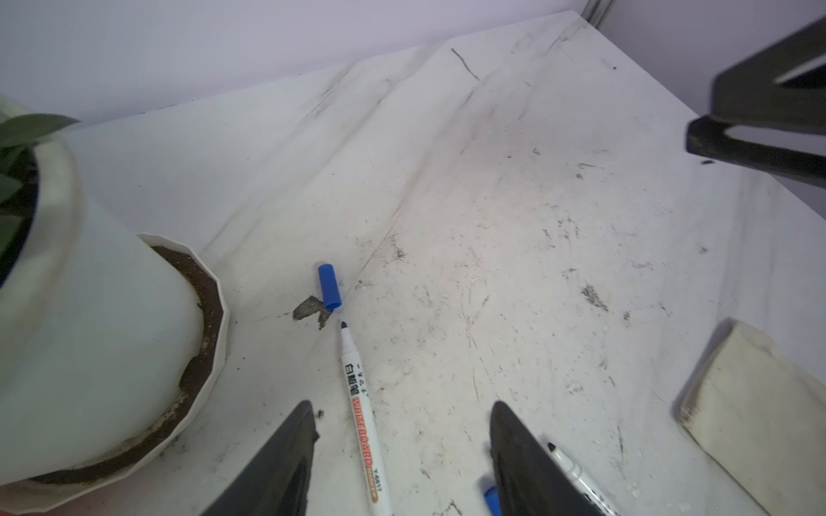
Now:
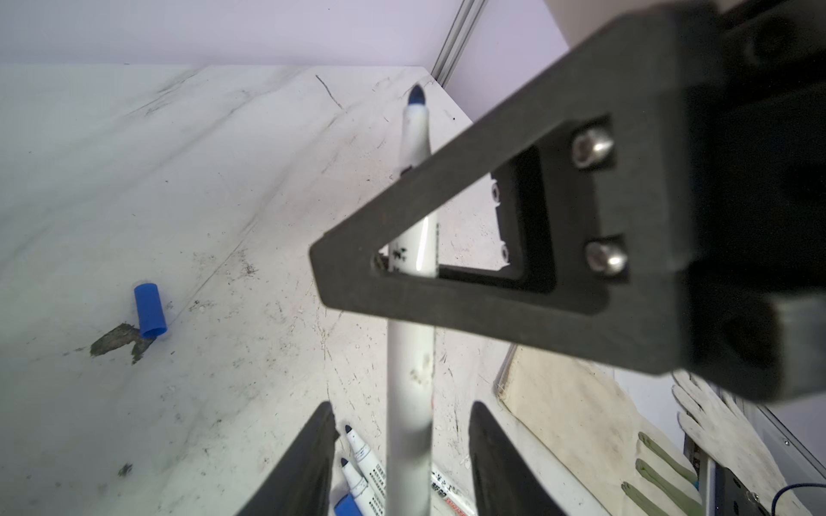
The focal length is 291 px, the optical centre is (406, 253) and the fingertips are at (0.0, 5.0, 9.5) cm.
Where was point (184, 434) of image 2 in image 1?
[357, 395]
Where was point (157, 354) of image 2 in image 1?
[334, 324]
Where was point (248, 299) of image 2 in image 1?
[400, 282]
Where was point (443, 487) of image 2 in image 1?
[607, 512]
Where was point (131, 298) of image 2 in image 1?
[316, 275]
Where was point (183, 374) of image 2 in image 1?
[353, 343]
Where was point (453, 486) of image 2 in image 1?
[618, 512]
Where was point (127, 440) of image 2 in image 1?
[319, 391]
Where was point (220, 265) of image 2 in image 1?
[376, 249]
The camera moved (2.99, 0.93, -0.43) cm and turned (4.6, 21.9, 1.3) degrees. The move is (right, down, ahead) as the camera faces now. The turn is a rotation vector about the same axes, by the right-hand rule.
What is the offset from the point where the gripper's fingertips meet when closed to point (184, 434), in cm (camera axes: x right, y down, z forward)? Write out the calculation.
Match in image 1: (357, 395)
Lens distortion: small
Without the rotation = (357, 395) rotated by (-4.6, -21.9, -1.3) degrees = (226, 454)
Shift in x = 226 - 184 = 42 px
Pixels from centre = 226 - 406 = -180 px
Depth = (focal length * move right - pixels from centre * move ahead) / shift = (291 * 2.99 - (-180) * (-0.43)) / 42 = (870.09 - 77.4) / 42 = 792.69 / 42 = 18.9 cm
Right of the camera: about -14.4 cm
Down from the camera: about 11.1 cm
From the fingertips = (right, down, depth) - fingertips = (-14.4, 11.1, 18.9) - (0.0, 5.0, 9.5) = (-14.4, 6.1, 9.4) cm
If I closed now, would that point be between the fingertips? no
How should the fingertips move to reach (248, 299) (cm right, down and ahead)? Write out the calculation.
Match in image 1: (400, 282)
Lens distortion: small
Without the rotation = (400, 282) rotated by (-4.6, -21.9, -1.3) degrees = (282, 311)
Shift in x = 282 - 248 = 34 px
Pixels from centre = 282 - 406 = -124 px
Depth = (focal length * move right - pixels from centre * move ahead) / shift = (291 * 2.99 - (-124) * (-0.43)) / 34 = (870.09 - 53.32) / 34 = 816.77 / 34 = 24.0 cm
Right of the camera: about -13.0 cm
Down from the camera: about 3.6 cm
From the fingertips = (right, down, depth) - fingertips = (-13.0, 3.6, 24.0) - (0.0, 5.0, 9.5) = (-13.0, -1.4, 14.5) cm
If I closed now, would that point be between the fingertips? no
